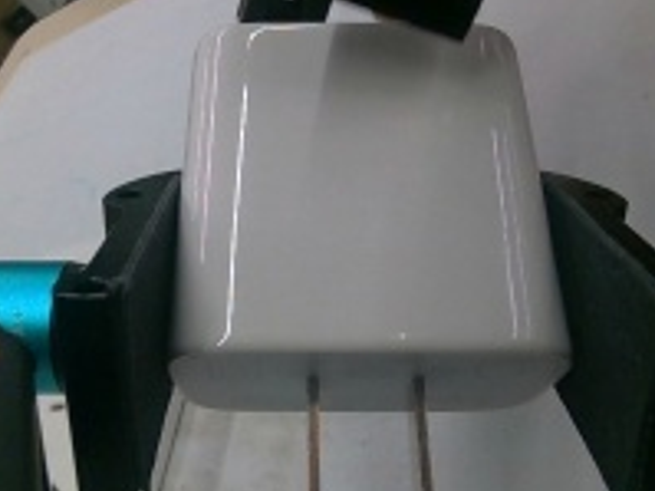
Measured from the camera, the surface at (413, 294) is 3.4 inches away.
Between the white wall charger at (360, 212) and the surface at (610, 107), the one lying at greater depth is the surface at (610, 107).
Measured from the camera, the surface at (577, 265) is 3.5 inches away.
The surface at (4, 130) is at a depth of 20.5 inches.
The surface at (222, 103) appears at a camera distance of 3.9 inches.
Measured from the camera, the surface at (327, 97) is 4.0 inches away.
The depth of the surface at (80, 156) is 16.7 inches.
